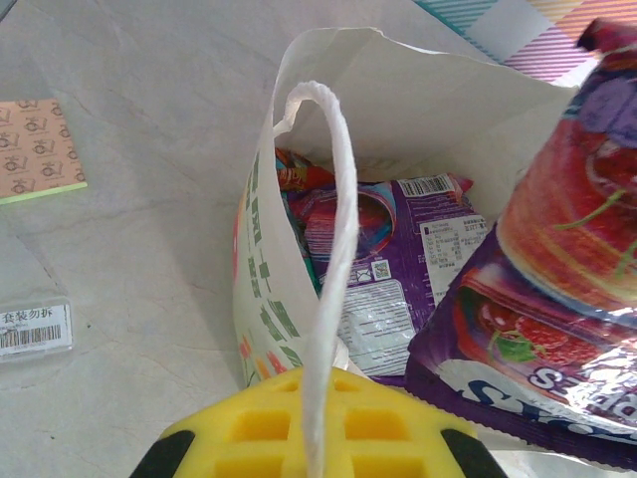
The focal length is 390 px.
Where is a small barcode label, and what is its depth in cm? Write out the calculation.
Pixel: (421, 186)
Endpoints: (402, 189), (450, 183)
Apparent size = √((450 - 402)² + (189 - 183)²) = 48 px
True size ≈ 3.4 cm
Depth = focal length × true size / apparent size = 390 × 3.4 / 48 = 27.6 cm
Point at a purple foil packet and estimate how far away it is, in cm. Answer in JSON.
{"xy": [421, 228], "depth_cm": 25.0}
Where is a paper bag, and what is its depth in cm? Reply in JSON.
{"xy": [425, 112], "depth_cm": 22.2}
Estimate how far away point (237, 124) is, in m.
0.404
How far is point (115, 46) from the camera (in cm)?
36.8
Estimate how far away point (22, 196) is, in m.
0.303
